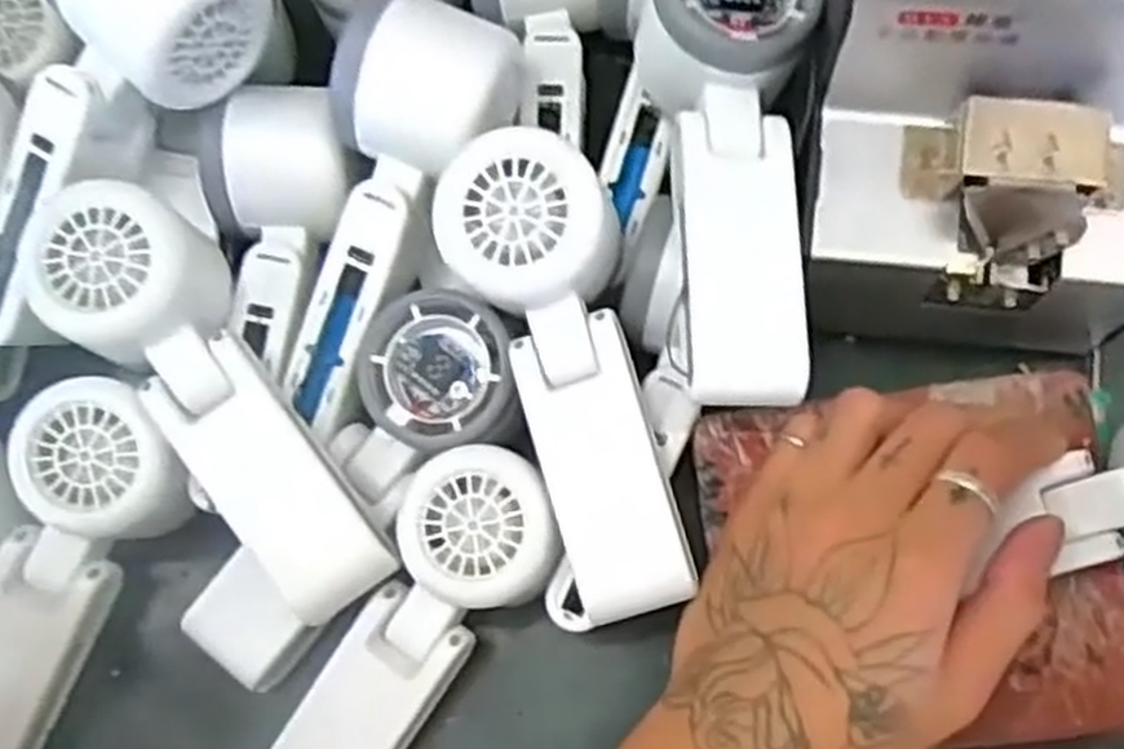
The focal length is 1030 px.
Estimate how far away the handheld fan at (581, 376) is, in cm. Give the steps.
Edge pixels: (490, 131), (659, 609)
Real size ~ 17.2 cm
Apparent size = sqrt((659 - 490)**2 + (609 - 131)**2) = 507 px
Distance from the camera = focal length * real size / apparent size = 1030 * 17.2 / 507 = 34.9 cm
